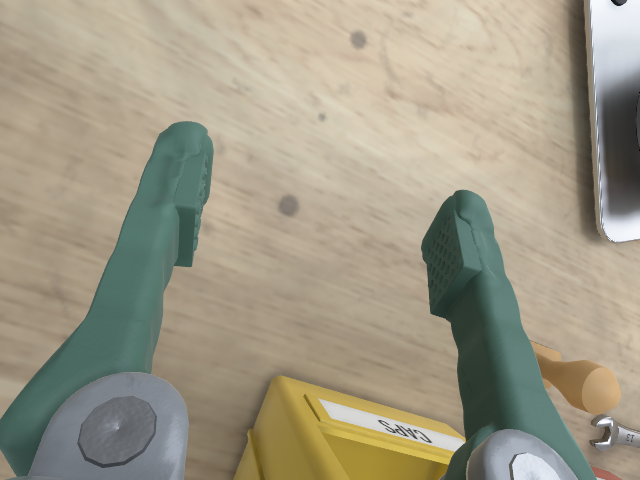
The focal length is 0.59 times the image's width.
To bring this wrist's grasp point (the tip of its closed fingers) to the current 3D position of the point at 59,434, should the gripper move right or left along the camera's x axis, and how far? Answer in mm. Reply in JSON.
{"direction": "left", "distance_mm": 36}

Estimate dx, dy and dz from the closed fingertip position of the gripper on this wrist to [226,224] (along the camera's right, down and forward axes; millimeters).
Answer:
(-60, 6, 104)

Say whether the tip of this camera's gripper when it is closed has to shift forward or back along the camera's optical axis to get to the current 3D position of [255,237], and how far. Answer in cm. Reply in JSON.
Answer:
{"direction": "forward", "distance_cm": 10.9}

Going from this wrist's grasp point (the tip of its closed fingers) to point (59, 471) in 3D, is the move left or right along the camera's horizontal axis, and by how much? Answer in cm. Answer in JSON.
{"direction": "left", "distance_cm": 3.4}

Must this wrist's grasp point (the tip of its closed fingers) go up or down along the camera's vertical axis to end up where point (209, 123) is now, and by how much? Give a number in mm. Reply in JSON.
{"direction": "up", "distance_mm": 55}

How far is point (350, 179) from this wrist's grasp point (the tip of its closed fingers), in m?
0.13

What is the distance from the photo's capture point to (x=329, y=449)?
0.17m

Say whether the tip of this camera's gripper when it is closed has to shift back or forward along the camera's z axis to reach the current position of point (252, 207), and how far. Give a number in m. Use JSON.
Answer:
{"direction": "forward", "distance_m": 0.108}

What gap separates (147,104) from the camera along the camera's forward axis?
0.22 metres

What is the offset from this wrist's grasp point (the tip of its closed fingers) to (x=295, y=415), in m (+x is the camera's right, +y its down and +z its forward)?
(-0.015, 0.104, 0.058)

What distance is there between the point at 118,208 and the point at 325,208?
0.12 metres

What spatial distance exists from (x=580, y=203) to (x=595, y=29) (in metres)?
0.13

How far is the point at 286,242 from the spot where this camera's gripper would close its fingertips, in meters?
0.12

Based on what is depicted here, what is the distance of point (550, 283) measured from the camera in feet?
1.03

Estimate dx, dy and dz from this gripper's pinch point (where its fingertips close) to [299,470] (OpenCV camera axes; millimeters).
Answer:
(-11, 112, 26)

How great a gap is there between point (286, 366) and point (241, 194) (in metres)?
0.12

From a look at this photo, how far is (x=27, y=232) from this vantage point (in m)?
0.21

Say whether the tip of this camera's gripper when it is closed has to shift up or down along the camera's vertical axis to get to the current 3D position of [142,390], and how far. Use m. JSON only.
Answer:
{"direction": "down", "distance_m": 0.038}

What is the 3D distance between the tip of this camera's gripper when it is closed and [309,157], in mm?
124

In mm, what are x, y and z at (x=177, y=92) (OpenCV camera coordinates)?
(-85, -88, 228)
